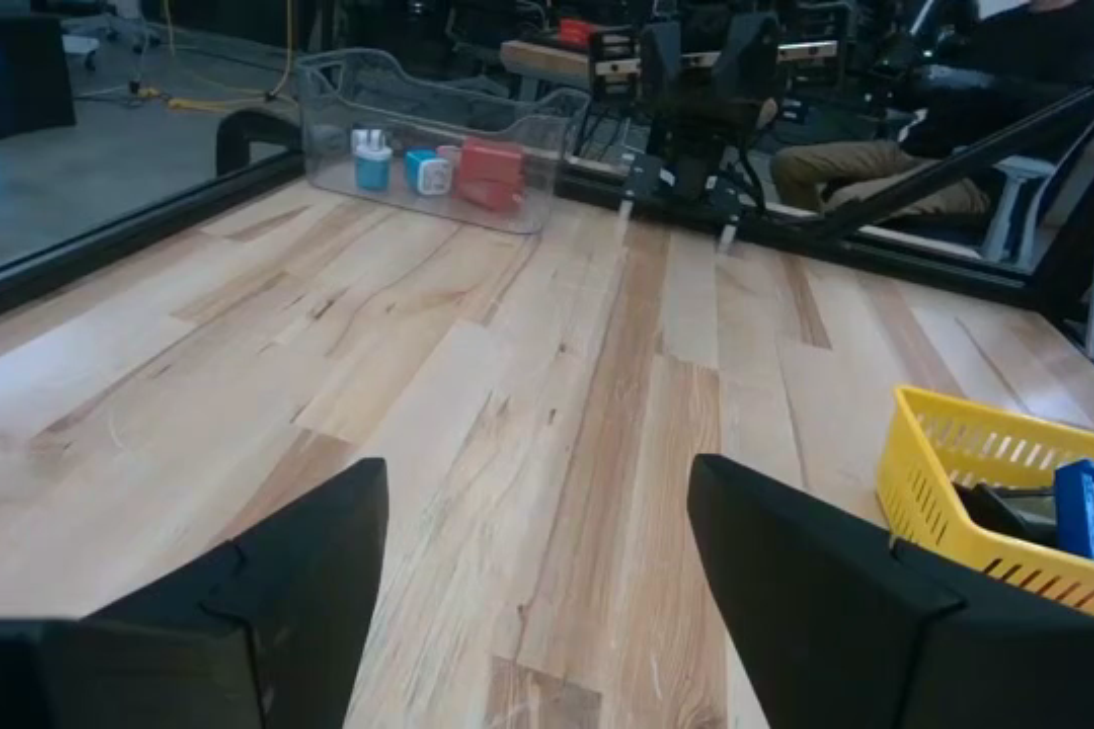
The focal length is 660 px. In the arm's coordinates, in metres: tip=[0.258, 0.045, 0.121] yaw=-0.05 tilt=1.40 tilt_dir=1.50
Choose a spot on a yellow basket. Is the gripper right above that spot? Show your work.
Yellow basket: pixel (963, 444)
Going straight down, the gripper lands: below the picture
Offset right in the picture ≈ 0.252 m
Offset up in the picture ≈ 0.189 m
Picture right, in the arm's axes = (cos(yaw), sin(yaw)) = (cos(-0.05), sin(-0.05)) = (0.999, -0.050)
Picture up, in the arm's axes = (-sin(yaw), cos(yaw)) = (0.050, 0.999)
Move = offset right × picture right + offset up × picture up = 0.252 × (0.999, -0.050) + 0.189 × (0.050, 0.999) = (0.261, 0.176) m
New position = tip + move = (0.258, 0.045) + (0.261, 0.176) = (0.519, 0.221) m
Length of the move = √(0.261² + 0.176²) = 0.315 m
Lined up (within 0.02 m)? 0.315 ≥ 0.02, so no
